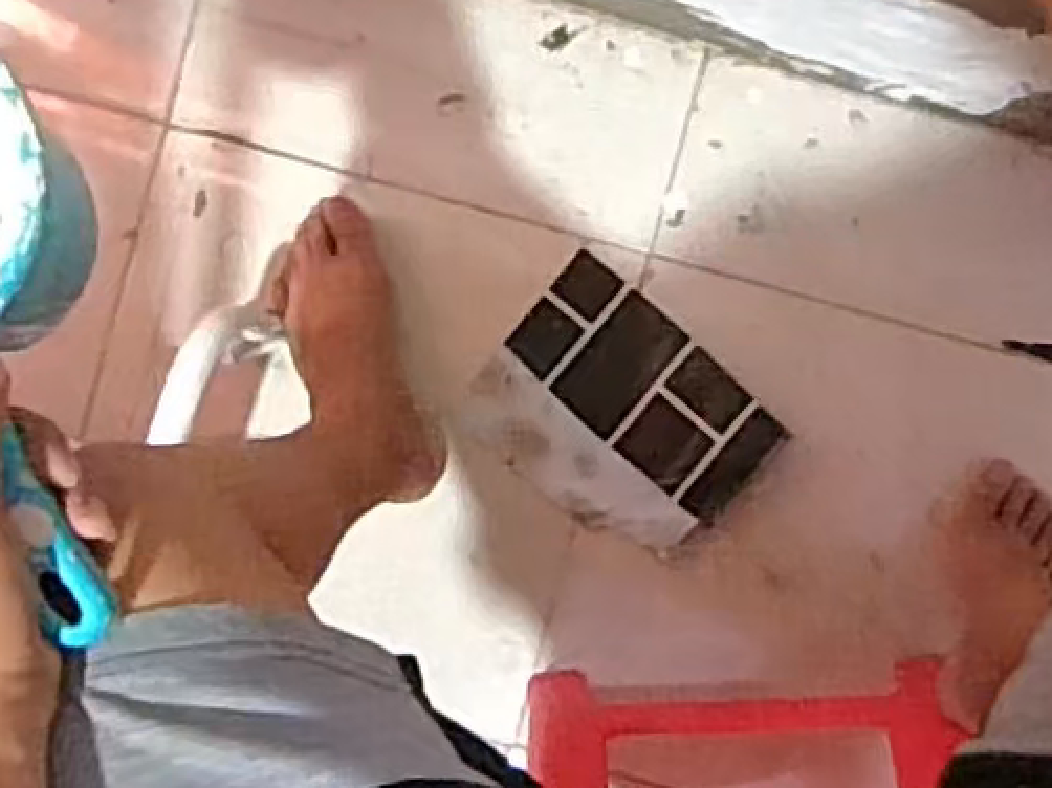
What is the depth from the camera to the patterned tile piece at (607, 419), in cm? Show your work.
Edges: (513, 327), (729, 506)
Actual span across the view ≈ 22.1 cm
Span in the image = √((729 - 513)² + (506 - 327)²) = 281 px
Focal length ≈ 1260 px
Distance = focal length · actual span / span in the image = 1260 · 22.1 / 281 = 99.1 cm
